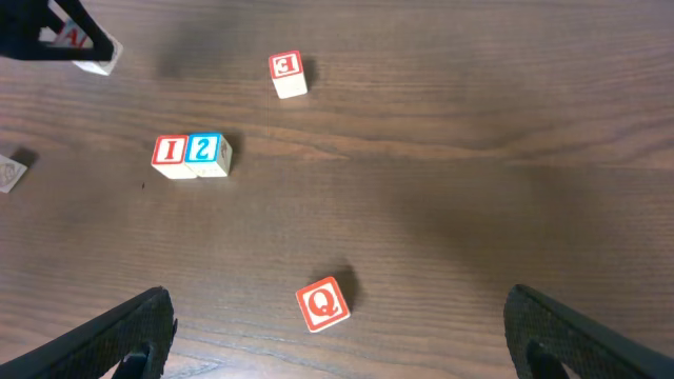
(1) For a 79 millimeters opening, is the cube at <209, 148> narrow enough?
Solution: Yep.
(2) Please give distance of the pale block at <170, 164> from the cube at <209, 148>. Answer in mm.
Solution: 36 millimeters.
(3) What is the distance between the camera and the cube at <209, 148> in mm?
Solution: 298 millimeters.
